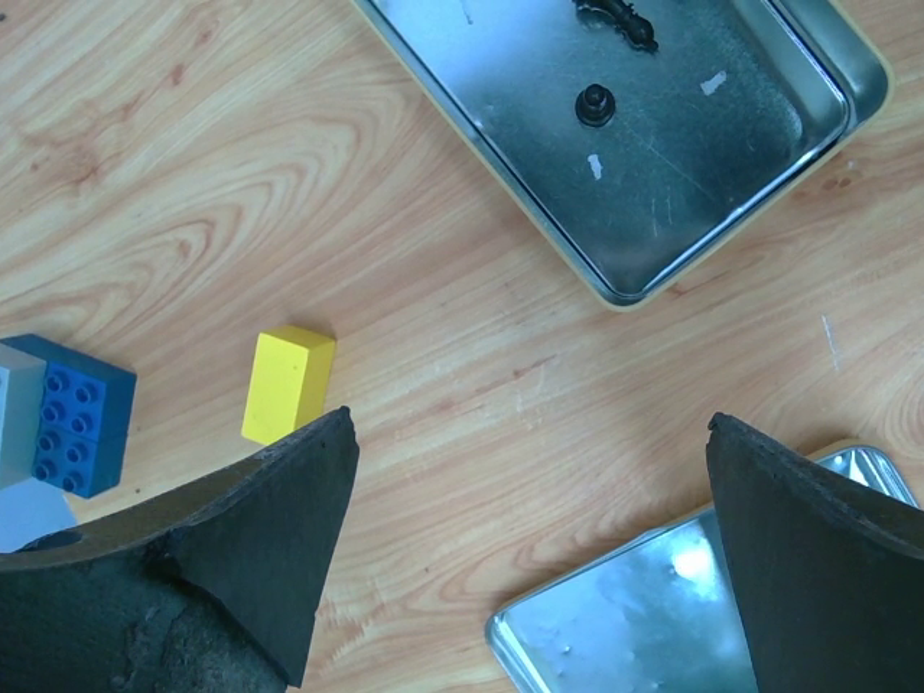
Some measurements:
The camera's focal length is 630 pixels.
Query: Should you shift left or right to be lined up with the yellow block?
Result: The answer is left.
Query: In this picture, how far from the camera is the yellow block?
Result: Around 26.8 centimetres.
